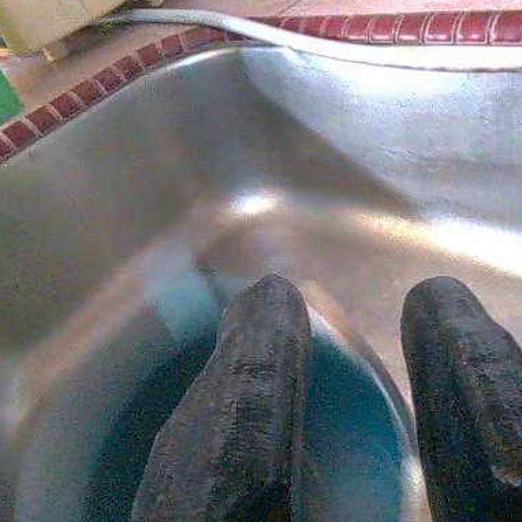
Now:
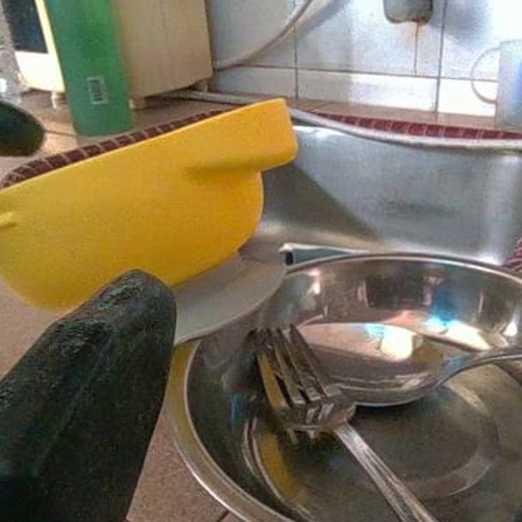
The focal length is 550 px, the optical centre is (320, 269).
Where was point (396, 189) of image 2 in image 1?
[429, 136]
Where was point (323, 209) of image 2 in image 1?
[331, 170]
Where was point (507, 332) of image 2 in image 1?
out of view
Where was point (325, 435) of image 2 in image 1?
out of view
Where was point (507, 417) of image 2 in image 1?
out of view
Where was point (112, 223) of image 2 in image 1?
out of view
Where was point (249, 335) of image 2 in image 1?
out of view
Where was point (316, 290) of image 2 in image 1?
out of view
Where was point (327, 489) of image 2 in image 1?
out of view
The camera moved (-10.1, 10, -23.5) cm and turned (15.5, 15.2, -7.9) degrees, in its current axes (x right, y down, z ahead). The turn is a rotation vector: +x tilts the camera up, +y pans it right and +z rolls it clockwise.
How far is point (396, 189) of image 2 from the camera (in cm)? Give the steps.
Same point in image 1: (429, 136)
Lens distortion: small
With the camera's turn undone = (429, 136) rotated by (-15.5, -15.2, 7.9) degrees = (287, 294)
Disparity in x = 287 - 396 = -109 px
Pixels from centre = 287 - 320 = -33 px
Depth = (focal length · move right - pixels from centre · move ahead) / disparity = (550 · (-10.1) - (-33) · (-23.5)) / (-109) = (-5555 - 775.5) / (-109) = -6330.5 / (-109) = 58.1 cm
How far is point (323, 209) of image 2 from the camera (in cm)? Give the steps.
Same point in image 1: (331, 170)
Lens distortion: small
With the camera's turn undone = (331, 170) rotated by (-15.5, -15.2, 7.9) degrees = (186, 312)
Disparity in x = 186 - 323 = -137 px
Pixels from centre = 186 - 320 = -134 px
Depth = (focal length · move right - pixels from centre · move ahead) / disparity = (550 · (-10.1) - (-134) · (-23.5)) / (-137) = (-5555 - 3149) / (-137) = -8704 / (-137) = 63.5 cm
